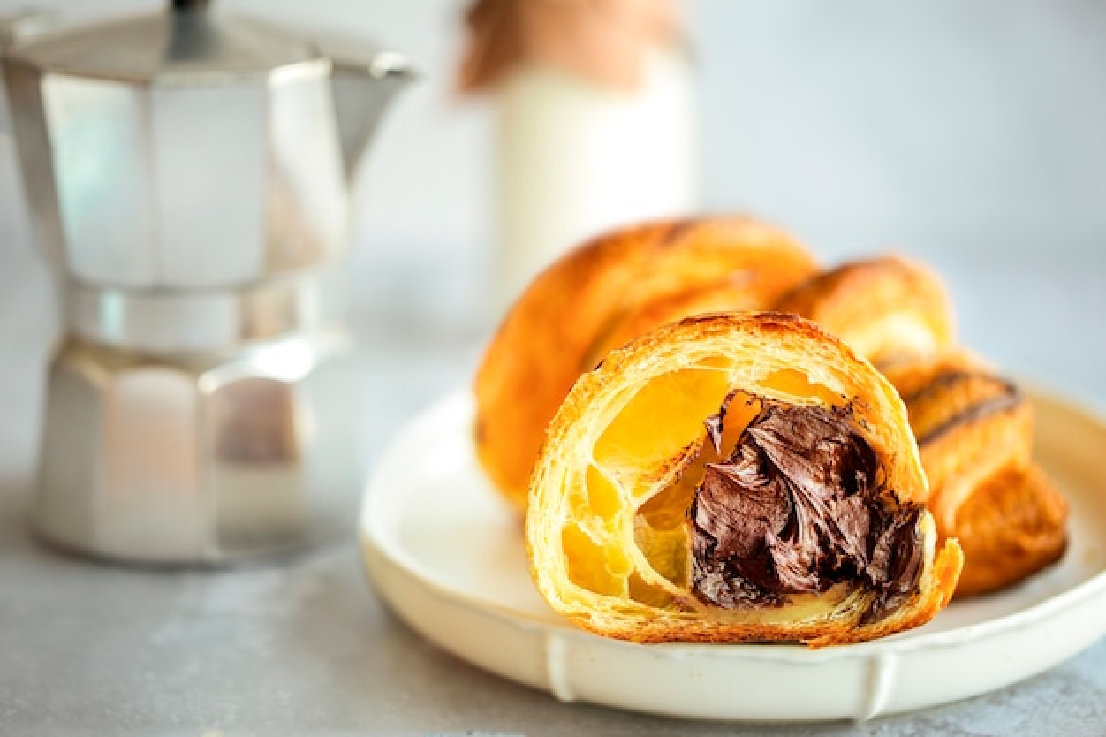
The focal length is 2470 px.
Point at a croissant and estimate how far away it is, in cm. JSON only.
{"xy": [737, 493], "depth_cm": 42.9}
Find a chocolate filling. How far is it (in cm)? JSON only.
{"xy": [799, 515], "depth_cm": 42.6}
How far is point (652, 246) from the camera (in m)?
0.514
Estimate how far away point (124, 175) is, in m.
0.506
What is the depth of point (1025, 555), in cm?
47.9
